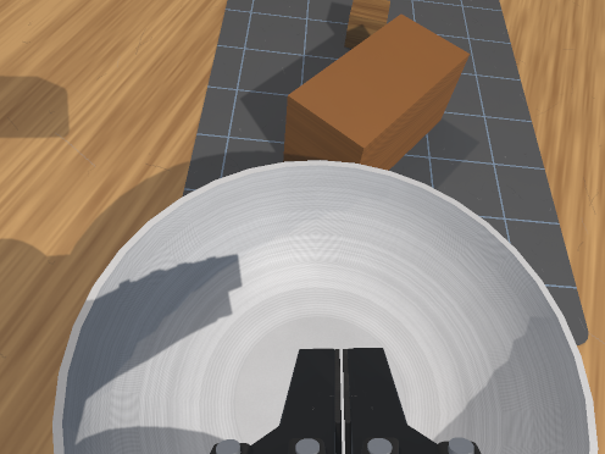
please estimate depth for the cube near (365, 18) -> approximately 34.5 centimetres
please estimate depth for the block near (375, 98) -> approximately 26.0 centimetres
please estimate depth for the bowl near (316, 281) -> approximately 25.1 centimetres
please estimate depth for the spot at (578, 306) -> approximately 26.4 centimetres
